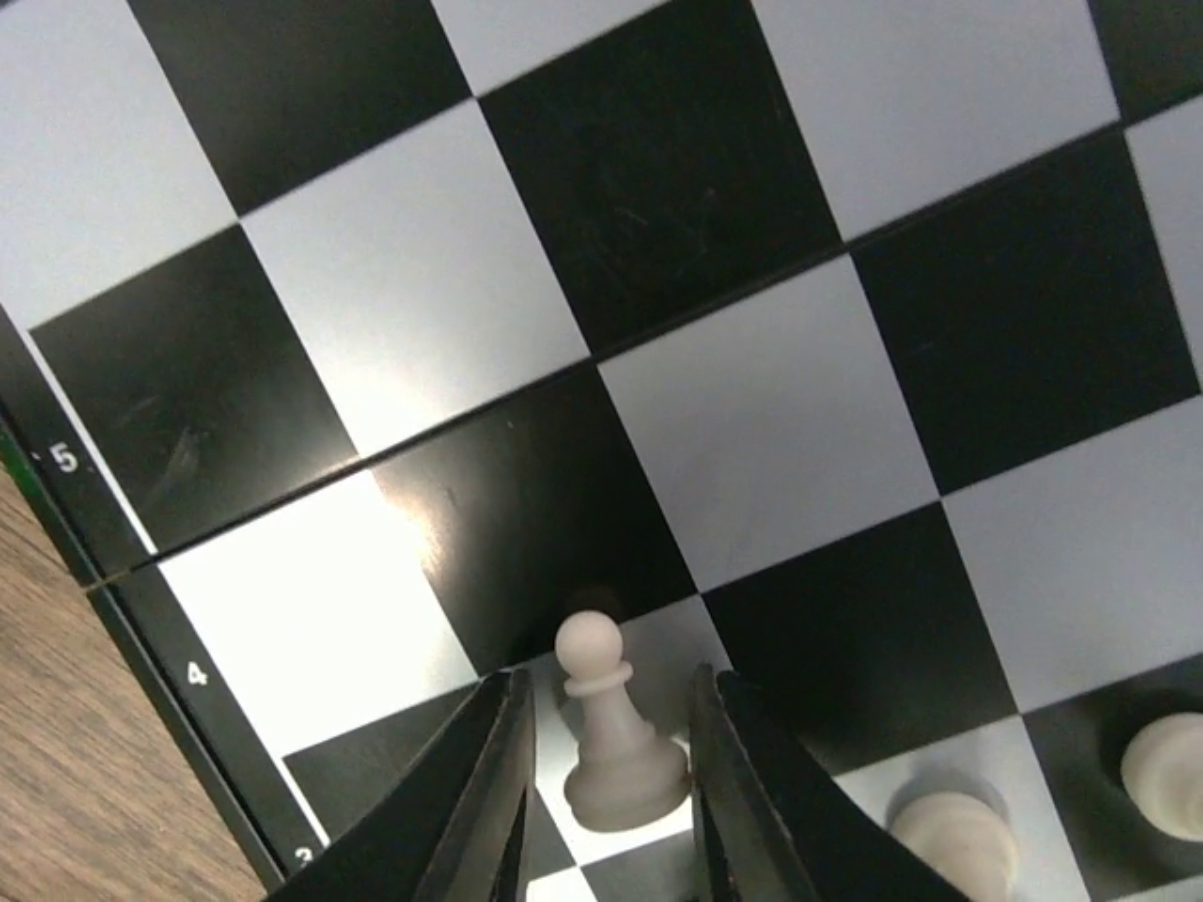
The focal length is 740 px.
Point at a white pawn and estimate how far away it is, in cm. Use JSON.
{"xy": [628, 780], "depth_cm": 8.6}
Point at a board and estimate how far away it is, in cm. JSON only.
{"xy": [762, 329], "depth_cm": 8.5}
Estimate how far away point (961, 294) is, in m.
0.08
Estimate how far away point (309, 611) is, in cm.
9.6
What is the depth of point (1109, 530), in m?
0.09
